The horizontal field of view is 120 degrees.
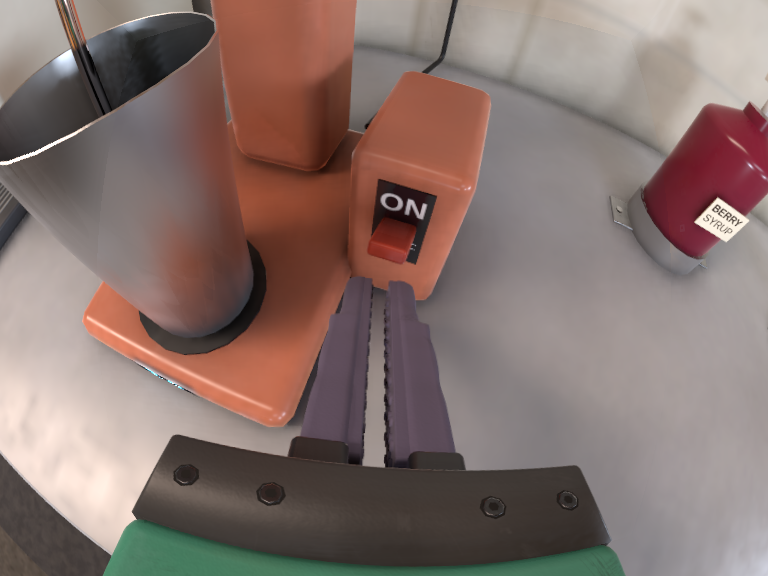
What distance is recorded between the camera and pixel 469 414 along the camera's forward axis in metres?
0.215

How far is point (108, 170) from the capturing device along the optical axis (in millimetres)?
77

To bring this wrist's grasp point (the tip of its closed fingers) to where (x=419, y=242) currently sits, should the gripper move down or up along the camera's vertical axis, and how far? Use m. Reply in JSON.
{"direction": "up", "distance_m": 0.027}

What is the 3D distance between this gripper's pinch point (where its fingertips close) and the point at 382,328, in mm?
74

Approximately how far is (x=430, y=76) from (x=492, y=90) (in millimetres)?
278

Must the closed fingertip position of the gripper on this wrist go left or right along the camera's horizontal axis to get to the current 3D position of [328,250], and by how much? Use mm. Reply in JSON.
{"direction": "left", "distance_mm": 33}

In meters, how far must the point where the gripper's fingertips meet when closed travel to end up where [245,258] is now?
0.075

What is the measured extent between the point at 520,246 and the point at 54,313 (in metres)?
0.390

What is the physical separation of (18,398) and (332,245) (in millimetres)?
281

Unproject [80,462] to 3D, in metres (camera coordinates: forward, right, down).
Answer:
(0.164, -0.202, 0.116)

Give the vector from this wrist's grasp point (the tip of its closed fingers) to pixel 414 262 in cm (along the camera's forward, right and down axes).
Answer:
(3.9, 2.0, -1.8)

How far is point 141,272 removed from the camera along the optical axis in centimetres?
11.9

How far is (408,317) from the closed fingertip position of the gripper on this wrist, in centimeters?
3.8

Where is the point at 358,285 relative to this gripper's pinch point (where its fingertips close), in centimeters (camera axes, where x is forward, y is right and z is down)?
(-1.5, -0.8, -0.4)

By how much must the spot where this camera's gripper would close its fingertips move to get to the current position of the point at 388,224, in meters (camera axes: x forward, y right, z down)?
(0.006, 0.005, -0.034)

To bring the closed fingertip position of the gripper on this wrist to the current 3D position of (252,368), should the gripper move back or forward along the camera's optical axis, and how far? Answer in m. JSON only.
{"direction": "forward", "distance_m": 0.022}

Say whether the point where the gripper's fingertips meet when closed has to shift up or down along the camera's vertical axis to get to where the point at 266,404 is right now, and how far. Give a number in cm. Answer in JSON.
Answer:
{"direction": "down", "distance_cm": 5.9}

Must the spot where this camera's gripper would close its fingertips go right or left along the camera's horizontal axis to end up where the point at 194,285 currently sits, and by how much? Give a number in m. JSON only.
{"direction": "left", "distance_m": 0.081}

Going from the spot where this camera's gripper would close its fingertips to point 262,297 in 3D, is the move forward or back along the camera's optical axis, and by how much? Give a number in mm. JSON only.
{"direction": "forward", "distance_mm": 42}

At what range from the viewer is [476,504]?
5.3 centimetres
